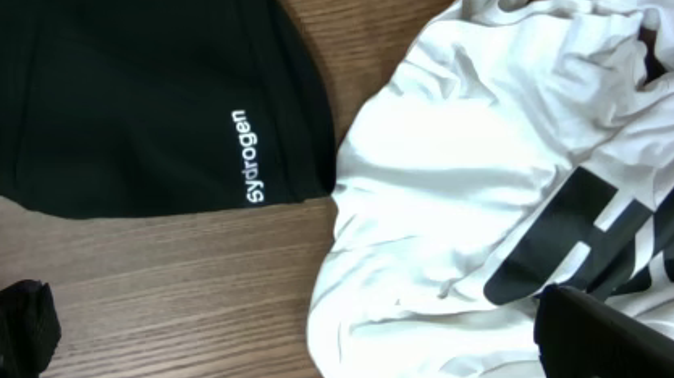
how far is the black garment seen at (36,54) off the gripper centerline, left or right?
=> Left: 148 millimeters
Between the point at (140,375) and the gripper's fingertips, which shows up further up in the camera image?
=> The gripper's fingertips
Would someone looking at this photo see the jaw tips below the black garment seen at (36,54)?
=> Yes
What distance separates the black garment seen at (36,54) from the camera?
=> 296 millimeters
